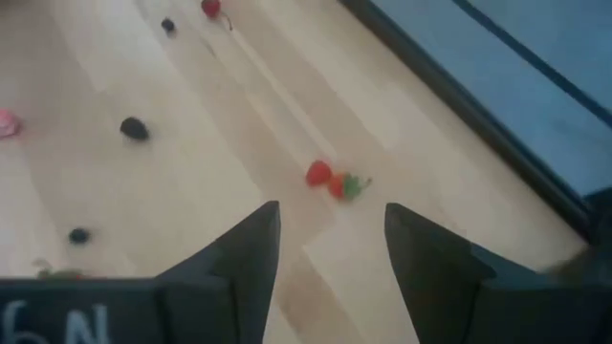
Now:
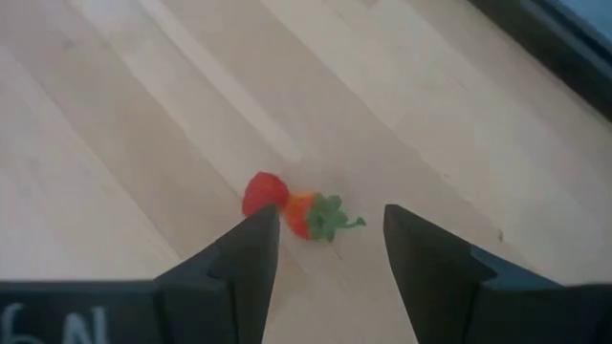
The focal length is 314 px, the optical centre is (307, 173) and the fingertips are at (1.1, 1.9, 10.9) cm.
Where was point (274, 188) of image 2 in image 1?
[324, 169]
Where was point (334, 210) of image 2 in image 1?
[355, 183]
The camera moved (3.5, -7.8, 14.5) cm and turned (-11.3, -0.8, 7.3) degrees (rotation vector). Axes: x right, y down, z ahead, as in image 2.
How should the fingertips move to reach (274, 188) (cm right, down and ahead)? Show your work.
Match in image 1: (324, 169)
Lens distortion: small
Without the rotation = (324, 169) rotated by (11.3, 0.8, -7.3) degrees = (324, 104)
Parallax in y = 104 − 188 = -84 px
Pixels from centre = 104 − 173 = -69 px
Depth = (focal length × move down − pixels from centre × move ahead) / parallax = (314 × (-7.8) − (-69) × 14.5) / (-84) = (-2449.2 − (-1000.5)) / (-84) = -1448.7 / (-84) = 17.2 cm
Right of the camera = (x − centre x) × depth / focal length = (274 − 307) × 17.2 / 314 = -1.8 cm
Down from the camera = (y − centre y) × depth / focal length = (188 − 173) × 17.2 / 314 = 0.8 cm
Offset = (right, down, depth) − fingertips = (-1.8, 0.8, 17.2) − (1.1, 1.9, 10.9) = (-2.9, -1.1, 6.3) cm
Would the fingertips close on that exact spot? no
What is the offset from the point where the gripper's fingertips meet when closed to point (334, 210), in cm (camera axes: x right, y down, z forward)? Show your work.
Match in image 1: (355, 183)
Lens distortion: small
Without the rotation = (355, 183) rotated by (11.3, 0.8, -7.3) degrees = (357, 114)
Parallax in y = 114 − 210 = -96 px
Pixels from centre = 114 − 173 = -59 px
Depth = (focal length × move down − pixels from centre × move ahead) / parallax = (314 × (-7.8) − (-59) × 14.5) / (-96) = (-2449.2 − (-855.5)) / (-96) = -1593.7 / (-96) = 16.6 cm
Right of the camera = (x − centre x) × depth / focal length = (334 − 307) × 16.6 / 314 = 1.4 cm
Down from the camera = (y − centre y) × depth / focal length = (210 − 173) × 16.6 / 314 = 2.0 cm
Offset = (right, down, depth) − fingertips = (1.4, 2.0, 16.6) − (1.1, 1.9, 10.9) = (0.3, 0.1, 5.7) cm
Would the fingertips close on that exact spot? no
